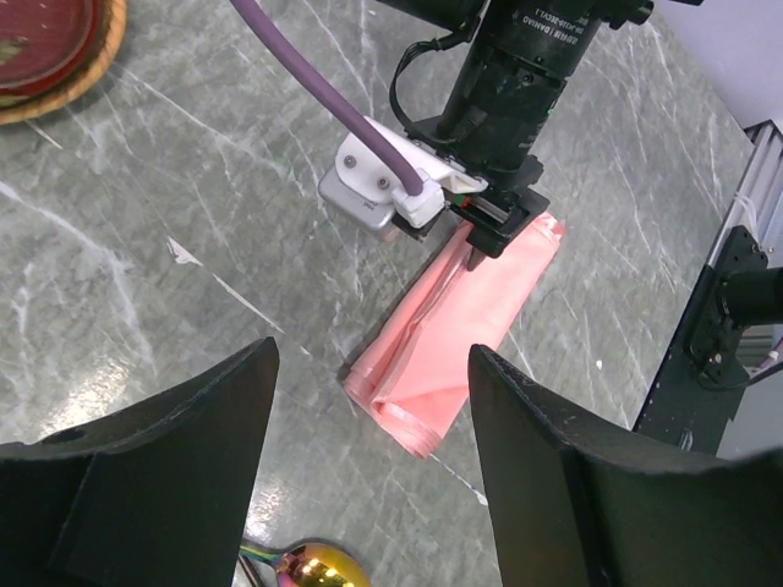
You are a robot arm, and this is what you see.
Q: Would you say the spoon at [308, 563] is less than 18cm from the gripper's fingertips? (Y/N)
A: N.
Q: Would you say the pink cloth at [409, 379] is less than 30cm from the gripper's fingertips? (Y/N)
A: Y.
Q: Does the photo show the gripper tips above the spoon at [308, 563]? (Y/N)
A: Y.
